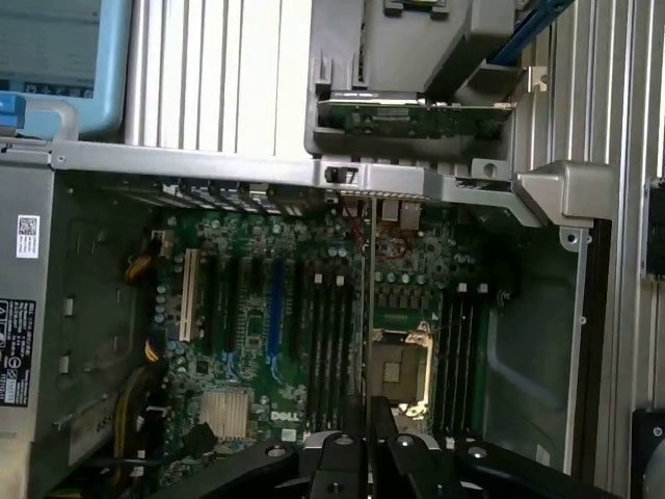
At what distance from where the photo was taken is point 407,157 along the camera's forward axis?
41.9cm

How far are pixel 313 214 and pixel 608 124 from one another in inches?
12.79

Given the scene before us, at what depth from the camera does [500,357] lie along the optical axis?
1.245ft

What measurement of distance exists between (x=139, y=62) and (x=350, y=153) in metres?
0.231

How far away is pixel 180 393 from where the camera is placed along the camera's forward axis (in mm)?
392

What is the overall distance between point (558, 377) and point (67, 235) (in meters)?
0.341

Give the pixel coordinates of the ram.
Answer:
(371, 301)

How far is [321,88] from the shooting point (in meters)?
0.398

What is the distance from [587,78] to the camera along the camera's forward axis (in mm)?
424

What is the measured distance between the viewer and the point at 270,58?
0.414m

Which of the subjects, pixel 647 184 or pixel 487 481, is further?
pixel 647 184

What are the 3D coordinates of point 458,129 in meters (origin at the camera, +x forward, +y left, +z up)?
(0.366, -0.114, 0.112)

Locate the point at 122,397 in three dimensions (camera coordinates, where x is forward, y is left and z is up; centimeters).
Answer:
(30.8, 15.9, -10.9)

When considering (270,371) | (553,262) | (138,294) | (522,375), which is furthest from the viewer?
(270,371)

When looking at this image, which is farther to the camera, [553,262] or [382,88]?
[382,88]

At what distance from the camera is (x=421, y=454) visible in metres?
0.099

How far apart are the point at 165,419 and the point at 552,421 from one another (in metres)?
0.333

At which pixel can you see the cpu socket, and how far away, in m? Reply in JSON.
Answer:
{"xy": [400, 364], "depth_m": 0.397}

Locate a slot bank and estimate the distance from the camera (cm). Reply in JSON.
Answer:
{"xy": [327, 333], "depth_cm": 39.5}

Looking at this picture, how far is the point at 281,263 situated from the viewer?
39.5 cm
